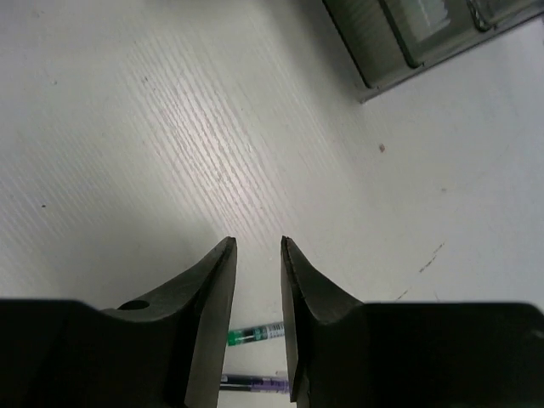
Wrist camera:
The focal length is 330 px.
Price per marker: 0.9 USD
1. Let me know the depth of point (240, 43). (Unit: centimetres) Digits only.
23.9
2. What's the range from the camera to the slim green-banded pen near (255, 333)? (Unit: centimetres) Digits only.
24.3
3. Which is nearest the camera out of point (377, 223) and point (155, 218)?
point (155, 218)
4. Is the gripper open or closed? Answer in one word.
Open
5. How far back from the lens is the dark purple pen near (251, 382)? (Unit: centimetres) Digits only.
24.3
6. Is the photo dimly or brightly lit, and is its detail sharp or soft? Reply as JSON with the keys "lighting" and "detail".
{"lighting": "dim", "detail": "soft"}
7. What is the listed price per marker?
The listed price is 0.9 USD per marker.
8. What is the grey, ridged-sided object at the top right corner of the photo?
A grey plastic box or tray
